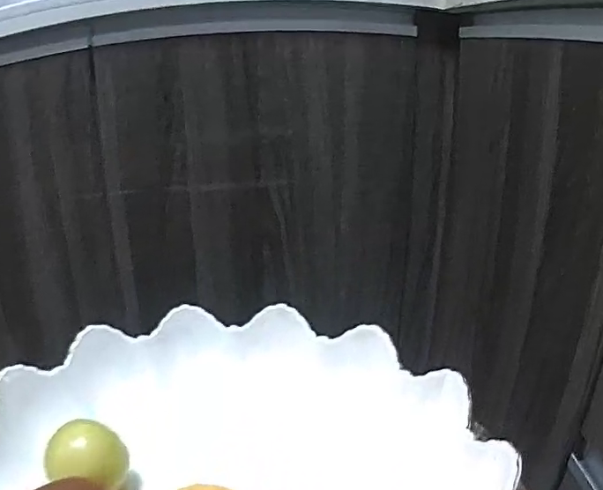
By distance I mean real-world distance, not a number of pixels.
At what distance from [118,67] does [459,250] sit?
18.67 inches

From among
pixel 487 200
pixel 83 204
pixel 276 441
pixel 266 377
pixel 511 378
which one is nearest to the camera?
pixel 276 441

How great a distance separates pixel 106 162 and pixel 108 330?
0.392 m

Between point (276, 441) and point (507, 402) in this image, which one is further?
point (507, 402)

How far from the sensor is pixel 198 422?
316mm

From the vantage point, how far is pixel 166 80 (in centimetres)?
63.5

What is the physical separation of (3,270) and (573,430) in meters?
0.719

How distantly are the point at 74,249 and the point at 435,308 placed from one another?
507mm

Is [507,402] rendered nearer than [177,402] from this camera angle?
No

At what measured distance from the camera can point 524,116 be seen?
48.1 centimetres

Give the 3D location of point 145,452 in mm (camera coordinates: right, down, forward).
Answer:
(-92, 119, 293)

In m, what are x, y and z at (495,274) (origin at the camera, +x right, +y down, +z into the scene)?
(0.206, 0.024, 0.558)

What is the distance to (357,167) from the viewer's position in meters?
0.697

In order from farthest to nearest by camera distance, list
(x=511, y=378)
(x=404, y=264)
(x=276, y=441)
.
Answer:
(x=404, y=264) → (x=511, y=378) → (x=276, y=441)

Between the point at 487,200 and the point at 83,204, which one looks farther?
the point at 83,204

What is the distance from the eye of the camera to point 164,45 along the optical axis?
62.0 centimetres

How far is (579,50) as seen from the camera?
1.240 feet

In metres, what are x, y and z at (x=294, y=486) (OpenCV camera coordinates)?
(-0.003, 0.131, 0.276)

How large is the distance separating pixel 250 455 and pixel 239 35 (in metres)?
0.505

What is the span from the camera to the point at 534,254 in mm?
473

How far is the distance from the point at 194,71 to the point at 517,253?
16.49 inches

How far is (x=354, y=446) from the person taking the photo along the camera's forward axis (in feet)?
0.940

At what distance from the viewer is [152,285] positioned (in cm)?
72.0
